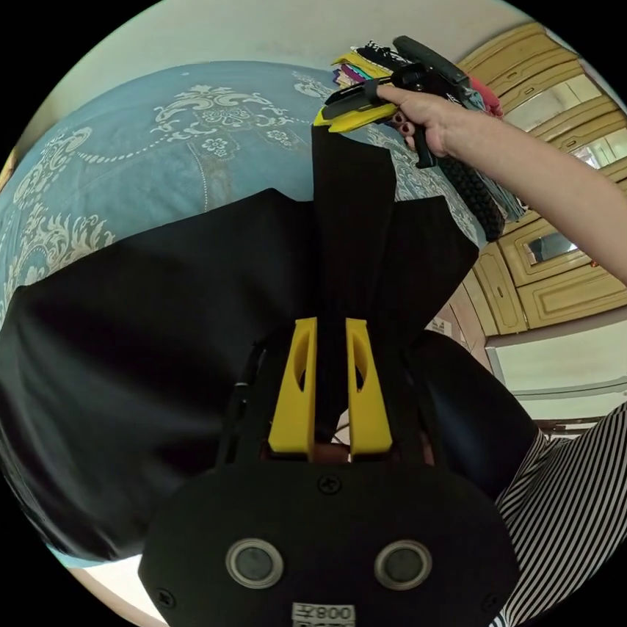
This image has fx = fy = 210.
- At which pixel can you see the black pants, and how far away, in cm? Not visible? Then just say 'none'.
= (158, 352), 23 cm
